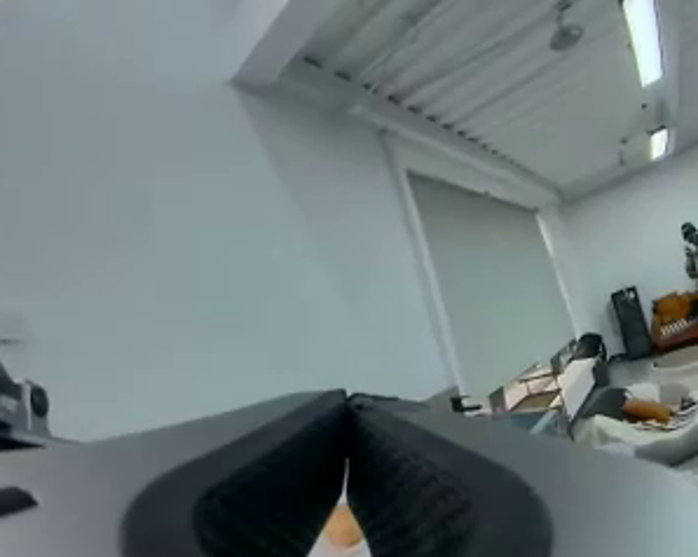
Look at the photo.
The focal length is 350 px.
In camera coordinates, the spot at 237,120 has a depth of 4.9 ft.
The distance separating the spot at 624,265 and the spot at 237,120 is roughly 18.7 ft.
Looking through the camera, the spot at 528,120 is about 9.4 ft away.
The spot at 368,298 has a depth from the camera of 5.7 ft.
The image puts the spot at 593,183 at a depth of 15.8 ft.
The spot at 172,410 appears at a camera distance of 3.4 ft.
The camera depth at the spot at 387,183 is 7.1 ft.
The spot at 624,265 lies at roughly 15.2 ft from the camera.
